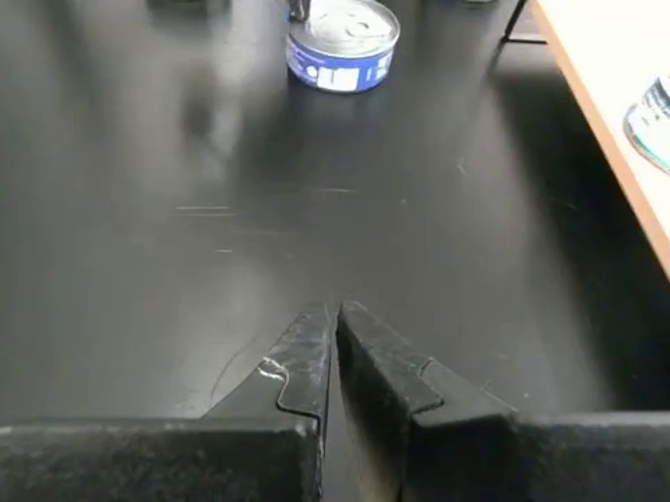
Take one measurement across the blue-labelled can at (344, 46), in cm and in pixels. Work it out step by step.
True size ≈ 8.1 cm
Edges: (286, 46), (394, 46)
Size in the image = 394 - 286 = 108 px
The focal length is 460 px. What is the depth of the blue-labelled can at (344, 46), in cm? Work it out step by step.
Depth = focal length × true size / size in the image = 460 × 8.1 / 108 = 34.5 cm
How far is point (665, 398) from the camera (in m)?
0.23
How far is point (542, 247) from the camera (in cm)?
27.6
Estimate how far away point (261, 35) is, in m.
0.38
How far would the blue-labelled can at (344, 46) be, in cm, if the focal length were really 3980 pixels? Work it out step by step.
Depth = focal length × true size / size in the image = 3980 × 8.1 / 108 = 298.5 cm
